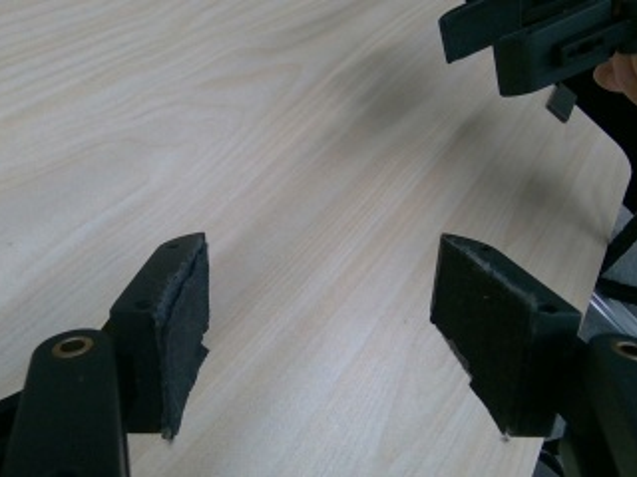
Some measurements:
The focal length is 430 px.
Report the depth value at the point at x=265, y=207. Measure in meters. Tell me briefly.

The point at x=265, y=207 is at a depth of 0.214 m.

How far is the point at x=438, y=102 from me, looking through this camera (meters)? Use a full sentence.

In this image, the depth of the point at x=438, y=102 is roughly 0.311 m.

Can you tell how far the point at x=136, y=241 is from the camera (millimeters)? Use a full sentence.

In this image, the depth of the point at x=136, y=241 is roughly 179 mm.

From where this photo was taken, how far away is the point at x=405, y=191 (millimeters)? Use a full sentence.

From the lens, the point at x=405, y=191 is about 261 mm away.

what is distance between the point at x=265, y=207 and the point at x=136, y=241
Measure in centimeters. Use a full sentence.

The vector from the point at x=265, y=207 to the point at x=136, y=241 has a length of 6.4 cm.

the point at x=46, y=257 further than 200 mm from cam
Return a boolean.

False

